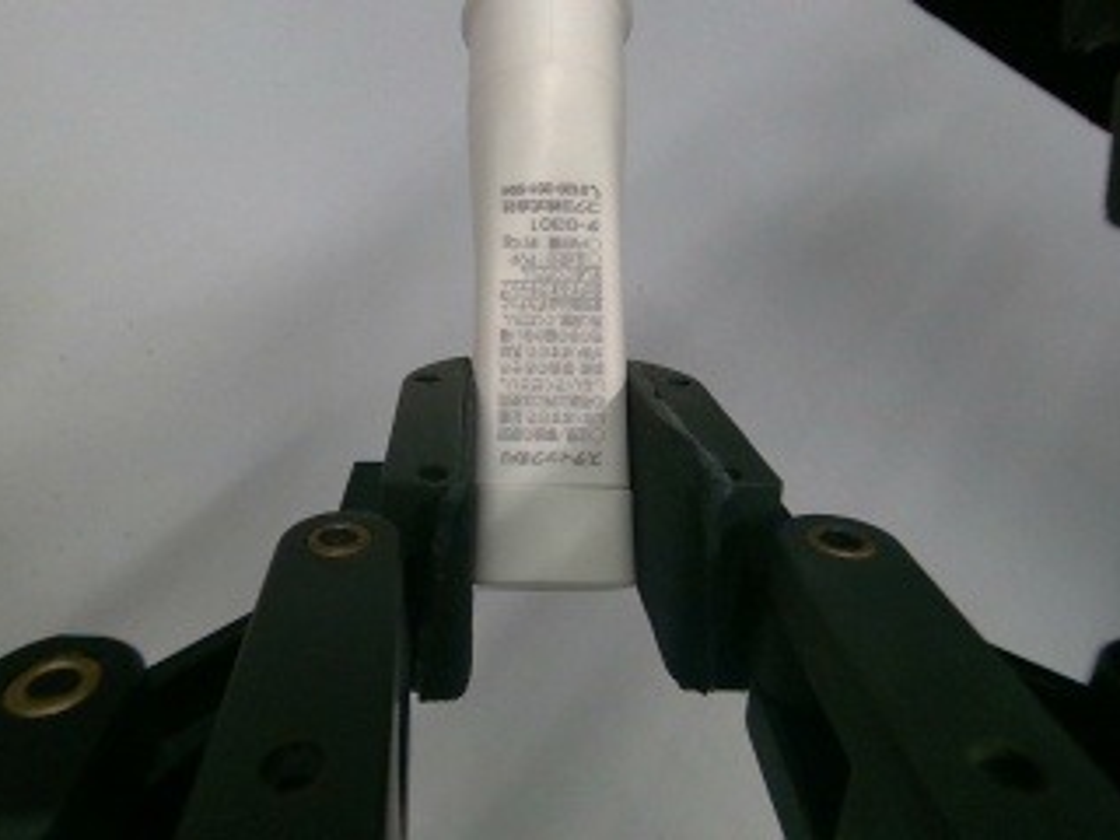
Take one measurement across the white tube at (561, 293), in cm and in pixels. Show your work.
Physical span ~ 1.8 cm
Edge pixels: (476, 294), (619, 293)
Span in the image = sqrt((619 - 476)**2 + (294 - 293)**2) = 143 px
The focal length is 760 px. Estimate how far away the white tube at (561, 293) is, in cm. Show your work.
Distance from the camera = focal length * physical span / span in the image = 760 * 1.8 / 143 = 9.6 cm
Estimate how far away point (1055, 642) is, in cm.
18.3
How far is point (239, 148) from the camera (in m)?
0.193
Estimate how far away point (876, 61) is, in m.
0.274
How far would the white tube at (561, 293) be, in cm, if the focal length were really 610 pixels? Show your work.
Distance from the camera = focal length * physical span / span in the image = 610 * 1.8 / 143 = 7.7 cm
